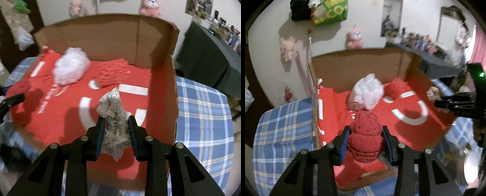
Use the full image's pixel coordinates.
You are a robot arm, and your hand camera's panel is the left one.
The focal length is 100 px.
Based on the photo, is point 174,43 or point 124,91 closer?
point 174,43

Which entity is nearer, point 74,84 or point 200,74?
point 74,84

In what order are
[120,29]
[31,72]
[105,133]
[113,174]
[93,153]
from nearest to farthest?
[93,153] → [105,133] → [113,174] → [120,29] → [31,72]

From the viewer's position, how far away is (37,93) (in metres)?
0.215

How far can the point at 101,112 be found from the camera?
4.52 inches

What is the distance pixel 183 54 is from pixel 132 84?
0.981 metres

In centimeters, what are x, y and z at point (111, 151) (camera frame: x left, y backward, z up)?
(0.9, -9.5, -5.6)

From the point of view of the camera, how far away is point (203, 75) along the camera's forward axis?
534 mm

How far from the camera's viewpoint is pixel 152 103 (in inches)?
8.05

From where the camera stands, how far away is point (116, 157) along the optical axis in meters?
0.097

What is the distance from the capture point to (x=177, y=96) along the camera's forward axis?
128 mm

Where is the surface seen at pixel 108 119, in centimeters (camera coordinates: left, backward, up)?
(1.4, -11.4, -2.4)

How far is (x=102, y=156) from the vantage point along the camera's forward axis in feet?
0.511

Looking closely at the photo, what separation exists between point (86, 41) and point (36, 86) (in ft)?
0.618

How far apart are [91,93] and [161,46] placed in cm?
18.9

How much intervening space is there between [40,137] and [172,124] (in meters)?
0.245

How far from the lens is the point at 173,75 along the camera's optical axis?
149mm

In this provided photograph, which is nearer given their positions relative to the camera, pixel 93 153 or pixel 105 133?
pixel 93 153

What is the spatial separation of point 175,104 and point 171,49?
0.401 feet

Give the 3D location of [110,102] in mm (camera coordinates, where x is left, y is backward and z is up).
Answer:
(11, -117, -5)

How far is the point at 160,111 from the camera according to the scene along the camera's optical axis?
17.8cm

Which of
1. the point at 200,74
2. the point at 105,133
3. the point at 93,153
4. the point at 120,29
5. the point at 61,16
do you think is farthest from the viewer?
the point at 61,16

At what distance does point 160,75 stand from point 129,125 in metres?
0.165
